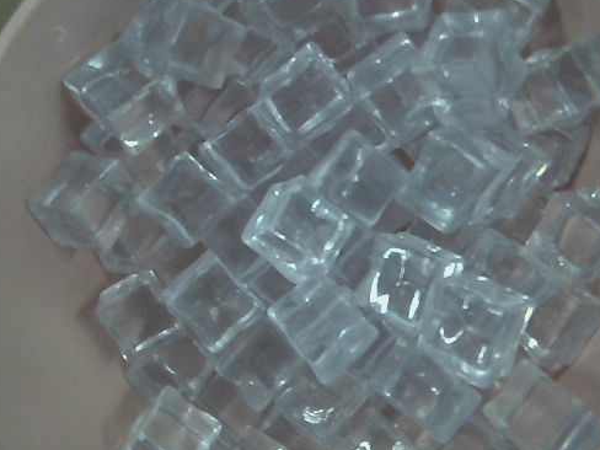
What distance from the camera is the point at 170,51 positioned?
0.156m

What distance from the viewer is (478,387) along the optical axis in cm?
17.0

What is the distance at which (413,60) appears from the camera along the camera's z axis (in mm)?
158

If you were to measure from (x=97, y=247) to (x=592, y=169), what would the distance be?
0.154 meters

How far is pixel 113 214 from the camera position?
168 millimetres

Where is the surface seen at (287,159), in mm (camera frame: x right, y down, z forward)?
(-4, -20, 173)

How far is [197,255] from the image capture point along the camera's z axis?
17.9 centimetres

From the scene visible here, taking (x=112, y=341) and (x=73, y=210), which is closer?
(x=73, y=210)

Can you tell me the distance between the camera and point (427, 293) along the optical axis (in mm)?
163

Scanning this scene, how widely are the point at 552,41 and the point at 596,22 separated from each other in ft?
0.048

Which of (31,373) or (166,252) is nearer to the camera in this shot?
(31,373)

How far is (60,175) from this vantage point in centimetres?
16.9

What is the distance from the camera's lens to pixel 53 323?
0.171 meters

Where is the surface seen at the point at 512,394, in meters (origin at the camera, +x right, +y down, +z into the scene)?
(0.062, 0.050, 0.170)

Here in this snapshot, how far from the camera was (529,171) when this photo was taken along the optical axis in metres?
0.169

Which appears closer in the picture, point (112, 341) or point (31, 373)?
point (31, 373)

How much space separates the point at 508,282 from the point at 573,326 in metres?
0.027

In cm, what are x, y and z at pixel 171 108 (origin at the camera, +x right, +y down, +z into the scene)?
(-3.8, -3.4, 16.7)

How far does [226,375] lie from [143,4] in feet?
0.376

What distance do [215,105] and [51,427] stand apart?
0.102m

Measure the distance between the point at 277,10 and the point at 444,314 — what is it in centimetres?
9.9
